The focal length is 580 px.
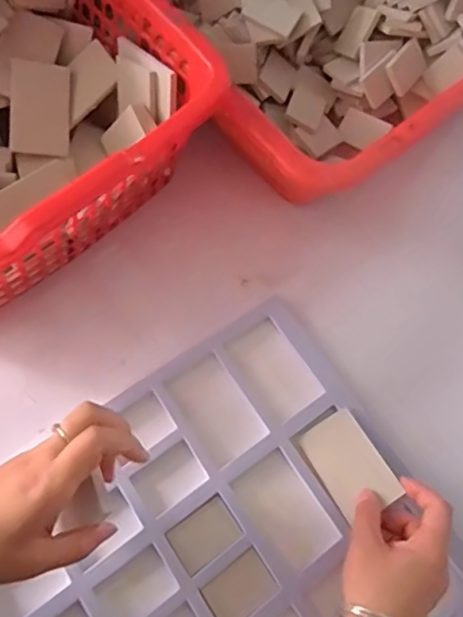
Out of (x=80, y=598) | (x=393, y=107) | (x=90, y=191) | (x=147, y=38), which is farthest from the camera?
(x=393, y=107)

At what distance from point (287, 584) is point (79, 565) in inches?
6.52

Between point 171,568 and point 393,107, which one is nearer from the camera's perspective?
point 171,568

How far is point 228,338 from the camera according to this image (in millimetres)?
555

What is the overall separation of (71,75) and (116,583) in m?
0.466

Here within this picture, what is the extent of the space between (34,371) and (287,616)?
30.4cm

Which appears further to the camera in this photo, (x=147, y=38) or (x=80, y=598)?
(x=147, y=38)

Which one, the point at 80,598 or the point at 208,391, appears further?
the point at 208,391

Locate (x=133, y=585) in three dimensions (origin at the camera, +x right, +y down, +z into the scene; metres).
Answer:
(-0.077, 0.216, 0.481)

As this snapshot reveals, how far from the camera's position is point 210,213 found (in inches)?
24.19

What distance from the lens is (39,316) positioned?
1.862 ft

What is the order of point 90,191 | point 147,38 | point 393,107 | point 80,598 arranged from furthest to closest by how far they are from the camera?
1. point 393,107
2. point 147,38
3. point 80,598
4. point 90,191

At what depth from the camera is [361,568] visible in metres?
0.431

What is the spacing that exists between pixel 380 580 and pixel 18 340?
14.62 inches

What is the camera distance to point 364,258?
2.004 ft

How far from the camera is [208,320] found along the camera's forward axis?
57.0 centimetres

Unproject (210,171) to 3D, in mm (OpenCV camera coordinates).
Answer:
(-22, -150, 627)

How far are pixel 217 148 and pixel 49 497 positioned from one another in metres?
0.403

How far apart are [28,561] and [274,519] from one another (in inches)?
8.18

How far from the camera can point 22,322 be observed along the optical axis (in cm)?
56.4

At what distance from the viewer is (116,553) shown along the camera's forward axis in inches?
19.15

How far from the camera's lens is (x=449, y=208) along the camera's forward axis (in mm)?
631

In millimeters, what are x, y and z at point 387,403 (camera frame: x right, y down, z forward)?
(156, 93, 583)
